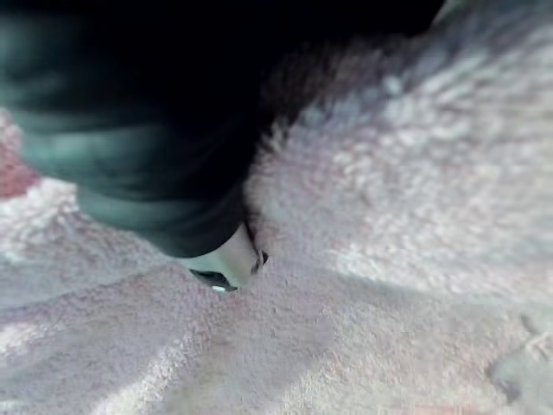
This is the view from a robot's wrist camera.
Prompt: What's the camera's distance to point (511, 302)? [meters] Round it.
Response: 0.09 meters

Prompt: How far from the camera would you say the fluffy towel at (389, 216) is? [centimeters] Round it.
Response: 9 centimeters

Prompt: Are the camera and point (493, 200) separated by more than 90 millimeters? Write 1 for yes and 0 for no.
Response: 0

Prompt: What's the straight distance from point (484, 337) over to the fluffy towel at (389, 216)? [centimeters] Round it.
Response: 8 centimeters

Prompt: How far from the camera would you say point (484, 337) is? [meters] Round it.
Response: 0.12 meters

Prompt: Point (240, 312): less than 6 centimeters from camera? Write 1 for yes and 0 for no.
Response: 0

